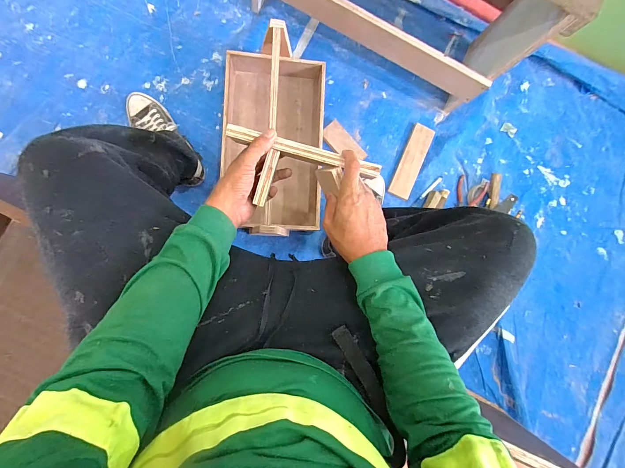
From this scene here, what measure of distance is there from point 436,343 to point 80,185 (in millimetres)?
482

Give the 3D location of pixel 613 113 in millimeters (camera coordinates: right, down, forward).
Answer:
(993, -399, 1007)

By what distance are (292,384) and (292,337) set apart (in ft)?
0.286

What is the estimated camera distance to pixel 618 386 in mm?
1016

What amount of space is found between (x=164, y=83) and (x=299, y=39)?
0.412m

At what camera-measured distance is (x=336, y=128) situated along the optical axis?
0.896m

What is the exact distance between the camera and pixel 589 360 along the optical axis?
3.260 ft

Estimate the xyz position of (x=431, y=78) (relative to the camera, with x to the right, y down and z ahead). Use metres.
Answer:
(0.318, -0.416, 0.812)

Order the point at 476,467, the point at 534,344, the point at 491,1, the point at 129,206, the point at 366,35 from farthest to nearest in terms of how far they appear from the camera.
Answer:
the point at 534,344, the point at 491,1, the point at 366,35, the point at 129,206, the point at 476,467

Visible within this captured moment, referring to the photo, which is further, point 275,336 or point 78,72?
point 78,72

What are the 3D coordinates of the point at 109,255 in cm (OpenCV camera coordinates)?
(-25.1, 2.6, 37.6)

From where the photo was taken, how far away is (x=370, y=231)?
0.432 meters

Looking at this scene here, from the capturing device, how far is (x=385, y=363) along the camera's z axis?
39.8 cm

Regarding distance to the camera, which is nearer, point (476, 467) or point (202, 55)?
point (476, 467)

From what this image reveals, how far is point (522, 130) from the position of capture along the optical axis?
3.254 ft

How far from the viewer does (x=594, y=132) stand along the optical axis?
1018 millimetres

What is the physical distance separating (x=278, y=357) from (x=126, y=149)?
0.398m

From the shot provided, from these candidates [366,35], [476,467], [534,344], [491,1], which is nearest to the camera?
[476,467]

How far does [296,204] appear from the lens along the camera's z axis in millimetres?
891

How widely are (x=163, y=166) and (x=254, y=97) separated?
1.329 ft

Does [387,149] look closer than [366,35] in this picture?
No

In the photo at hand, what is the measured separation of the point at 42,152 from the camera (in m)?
0.361

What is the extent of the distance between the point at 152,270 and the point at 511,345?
105.2cm
